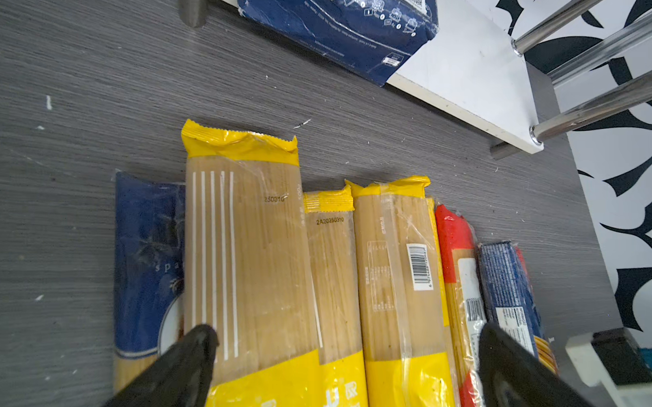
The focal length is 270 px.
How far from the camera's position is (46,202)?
0.607 feet

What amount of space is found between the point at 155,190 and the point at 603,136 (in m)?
0.879

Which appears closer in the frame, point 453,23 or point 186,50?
point 186,50

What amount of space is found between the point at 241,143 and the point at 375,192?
0.128 meters

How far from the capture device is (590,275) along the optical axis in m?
0.490

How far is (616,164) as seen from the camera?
57.0 cm

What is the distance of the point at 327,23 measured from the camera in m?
0.189

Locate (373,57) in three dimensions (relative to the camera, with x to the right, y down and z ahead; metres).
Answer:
(0.040, -0.113, 0.215)

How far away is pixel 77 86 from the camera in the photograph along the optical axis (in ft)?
0.671

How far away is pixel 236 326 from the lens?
0.174 meters

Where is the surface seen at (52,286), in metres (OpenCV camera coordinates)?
(-0.163, 0.045, 0.179)

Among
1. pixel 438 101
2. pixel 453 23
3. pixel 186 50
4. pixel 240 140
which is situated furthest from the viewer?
pixel 453 23

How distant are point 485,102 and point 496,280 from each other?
0.208 metres

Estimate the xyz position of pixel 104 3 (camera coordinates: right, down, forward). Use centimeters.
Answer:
(-17.8, -15.2, 22.4)

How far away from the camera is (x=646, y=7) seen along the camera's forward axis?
0.514 m

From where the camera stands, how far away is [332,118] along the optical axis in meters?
0.302

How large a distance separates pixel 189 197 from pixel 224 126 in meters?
0.088

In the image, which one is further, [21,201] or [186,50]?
[186,50]

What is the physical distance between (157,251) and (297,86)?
198 millimetres

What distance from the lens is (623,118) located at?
1.848ft

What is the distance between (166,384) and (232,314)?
0.096 m

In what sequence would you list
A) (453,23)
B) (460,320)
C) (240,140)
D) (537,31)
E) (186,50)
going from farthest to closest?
(537,31) → (453,23) → (460,320) → (186,50) → (240,140)

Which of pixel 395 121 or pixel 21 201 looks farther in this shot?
pixel 395 121
